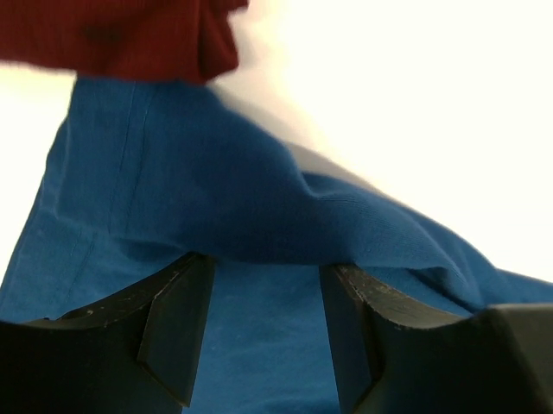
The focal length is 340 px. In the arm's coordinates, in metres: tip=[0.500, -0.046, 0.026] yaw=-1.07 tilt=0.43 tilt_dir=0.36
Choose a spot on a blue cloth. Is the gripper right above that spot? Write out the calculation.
Blue cloth: pixel (158, 174)
Where the gripper would land: (265, 248)
Gap right in the image ≈ -0.038 m
Gap up in the image ≈ 0.039 m
Image right, in the arm's axes = (cos(yaw), sin(yaw)) = (cos(-1.07), sin(-1.07)) = (0.480, -0.877)
Image up, in the arm's axes = (-sin(yaw), cos(yaw)) = (0.877, 0.480)
Move = gap right × image right + gap up × image up = -0.038 × (0.480, -0.877) + 0.039 × (0.877, 0.480) = (0.016, 0.052) m
Goal = tip + move = (0.500, -0.046) + (0.016, 0.052) = (0.516, 0.006) m
Distance to move = √(0.016² + 0.052²) = 0.054 m
Lined up (within 0.02 m)? 0.054 ≥ 0.02, so no
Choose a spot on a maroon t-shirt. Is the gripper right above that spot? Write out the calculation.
Maroon t-shirt: pixel (123, 39)
Where the gripper would land: (265, 248)
Gap right in the image ≈ -0.033 m
Gap up in the image ≈ 0.083 m
Image right, in the arm's axes = (cos(yaw), sin(yaw)) = (cos(-1.07), sin(-1.07)) = (0.480, -0.877)
Image up, in the arm's axes = (-sin(yaw), cos(yaw)) = (0.877, 0.480)
Move = gap right × image right + gap up × image up = -0.033 × (0.480, -0.877) + 0.083 × (0.877, 0.480) = (0.057, 0.069) m
Goal = tip + move = (0.500, -0.046) + (0.057, 0.069) = (0.557, 0.023) m
Distance to move = √(0.057² + 0.069²) = 0.089 m
Lined up (within 0.02 m)? 0.089 ≥ 0.02, so no
